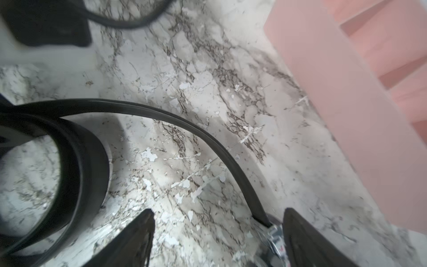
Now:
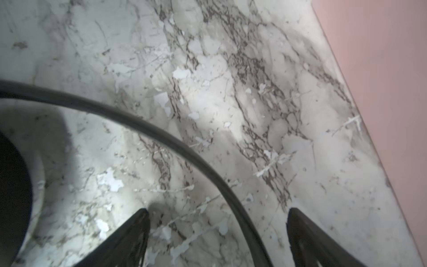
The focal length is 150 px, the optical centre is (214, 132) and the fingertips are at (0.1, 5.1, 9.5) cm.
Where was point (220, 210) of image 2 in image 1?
[219, 166]
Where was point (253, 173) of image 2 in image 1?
[238, 141]
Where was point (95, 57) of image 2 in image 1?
[132, 83]
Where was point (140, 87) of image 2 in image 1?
[160, 97]
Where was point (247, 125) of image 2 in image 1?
[230, 112]
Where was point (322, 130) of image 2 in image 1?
[281, 108]
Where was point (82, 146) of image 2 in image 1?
[130, 136]
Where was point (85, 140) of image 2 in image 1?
[131, 132]
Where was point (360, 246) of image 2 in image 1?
[318, 182]
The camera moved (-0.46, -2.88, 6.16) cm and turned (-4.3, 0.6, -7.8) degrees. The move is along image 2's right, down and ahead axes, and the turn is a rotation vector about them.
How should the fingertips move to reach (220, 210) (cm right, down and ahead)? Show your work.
Match in image 1: (219, 166)
Lens distortion: small
Corrected for the turn = (219, 166) rotated by (4.3, -0.6, 7.8) degrees = (214, 155)
Shift in y = 155 - 210 = -55 px
Pixels from centre = 155 - 132 = 23 px
Depth = (focal length * move down - pixels from centre * move ahead) / shift = (150 * (-2.88) - 23 * 6.16) / (-55) = (-432 - 141.68) / (-55) = -573.68 / (-55) = 10.4 cm
Right of the camera ~ 0.4 cm
Down from the camera ~ 5.1 cm
Offset = (right, down, depth) - fingertips = (0.4, 5.1, 10.4) - (0.1, 5.1, 9.5) = (0.3, 0.0, 0.9) cm
Is that point where the fingertips would close? maybe
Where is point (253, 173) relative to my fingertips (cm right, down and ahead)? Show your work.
Match in image 1: (238, 141)
Lens distortion: small
Corrected for the turn = (238, 141) rotated by (4.3, -0.6, 7.8) degrees = (236, 133)
Shift in y = 133 - 173 = -40 px
Pixels from centre = 133 - 132 = 1 px
Depth = (focal length * move down - pixels from centre * move ahead) / shift = (150 * (-2.88) - 1 * 6.16) / (-40) = (-432 - 6.16) / (-40) = -438.16 / (-40) = 11.0 cm
Right of the camera ~ 2.9 cm
Down from the camera ~ 2.8 cm
Offset = (right, down, depth) - fingertips = (2.9, 2.8, 11.0) - (0.1, 5.1, 9.5) = (2.8, -2.3, 1.5) cm
Is that point where the fingertips would close? no
